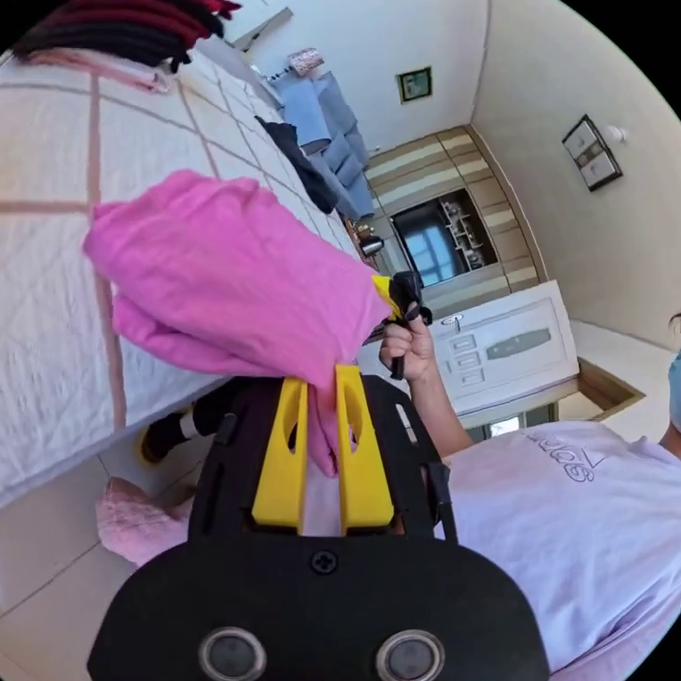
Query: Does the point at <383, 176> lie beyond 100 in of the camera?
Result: Yes.
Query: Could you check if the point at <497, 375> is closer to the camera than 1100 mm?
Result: No.
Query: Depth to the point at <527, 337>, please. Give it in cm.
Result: Roughly 180.8 cm.
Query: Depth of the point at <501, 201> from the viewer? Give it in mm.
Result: Roughly 2751 mm.
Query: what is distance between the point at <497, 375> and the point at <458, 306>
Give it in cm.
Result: Roughly 162.5 cm.
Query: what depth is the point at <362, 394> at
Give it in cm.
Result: Roughly 10.2 cm.
